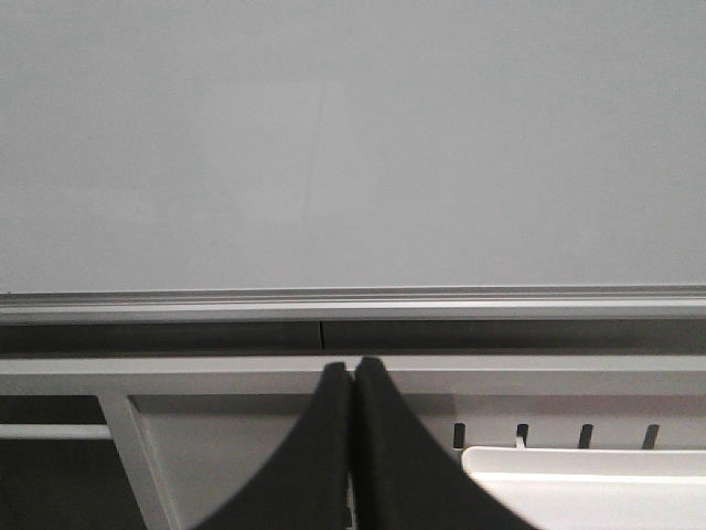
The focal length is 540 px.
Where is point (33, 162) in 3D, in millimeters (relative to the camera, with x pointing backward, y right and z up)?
(-281, -167, 47)

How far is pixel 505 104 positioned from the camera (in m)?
0.255

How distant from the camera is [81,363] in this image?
1.133 feet

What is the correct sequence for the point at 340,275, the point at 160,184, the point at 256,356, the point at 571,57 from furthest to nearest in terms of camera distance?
the point at 256,356
the point at 340,275
the point at 160,184
the point at 571,57

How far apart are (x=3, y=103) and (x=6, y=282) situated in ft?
0.354

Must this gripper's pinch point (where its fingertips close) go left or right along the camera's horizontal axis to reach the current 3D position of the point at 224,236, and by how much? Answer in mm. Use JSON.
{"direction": "left", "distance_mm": 74}

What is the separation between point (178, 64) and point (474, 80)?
13.9 centimetres

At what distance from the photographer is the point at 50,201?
291 mm

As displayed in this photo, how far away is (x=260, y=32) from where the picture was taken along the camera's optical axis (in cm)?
24.8

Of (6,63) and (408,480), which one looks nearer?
(408,480)

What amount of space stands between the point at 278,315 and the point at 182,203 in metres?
0.080

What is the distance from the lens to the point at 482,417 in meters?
0.355

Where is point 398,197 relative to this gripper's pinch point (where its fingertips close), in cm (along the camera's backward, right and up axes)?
(-16.4, 2.1, 6.1)

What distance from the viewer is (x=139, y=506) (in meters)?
0.397

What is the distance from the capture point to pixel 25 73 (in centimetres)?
26.0

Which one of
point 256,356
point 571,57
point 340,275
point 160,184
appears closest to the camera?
point 571,57

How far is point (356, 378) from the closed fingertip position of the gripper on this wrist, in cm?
1.6

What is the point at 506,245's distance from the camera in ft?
0.955

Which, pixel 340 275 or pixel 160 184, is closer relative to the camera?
pixel 160 184

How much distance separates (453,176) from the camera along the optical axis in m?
0.274

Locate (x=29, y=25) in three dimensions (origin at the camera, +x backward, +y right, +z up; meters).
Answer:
(-0.250, -0.151, 0.105)

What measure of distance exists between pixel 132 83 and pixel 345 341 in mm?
182

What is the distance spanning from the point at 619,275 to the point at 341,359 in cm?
16.5

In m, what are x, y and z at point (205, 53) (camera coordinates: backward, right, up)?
(-0.253, -0.071, 0.093)

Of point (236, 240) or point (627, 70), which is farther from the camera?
point (236, 240)

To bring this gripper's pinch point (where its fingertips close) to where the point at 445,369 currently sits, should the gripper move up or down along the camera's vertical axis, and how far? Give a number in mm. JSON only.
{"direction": "down", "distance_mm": 38}

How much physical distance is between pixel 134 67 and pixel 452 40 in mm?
149
